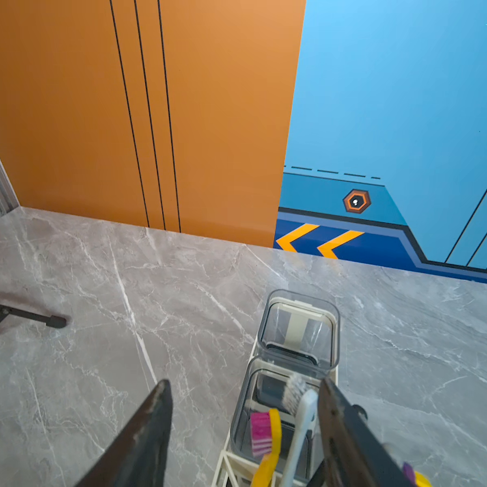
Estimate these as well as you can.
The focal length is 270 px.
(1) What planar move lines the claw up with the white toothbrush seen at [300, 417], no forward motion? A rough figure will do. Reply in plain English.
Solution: 3 cm right and 5 cm down.
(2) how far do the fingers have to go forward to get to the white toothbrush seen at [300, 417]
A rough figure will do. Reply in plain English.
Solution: 2 cm in the pointing direction.
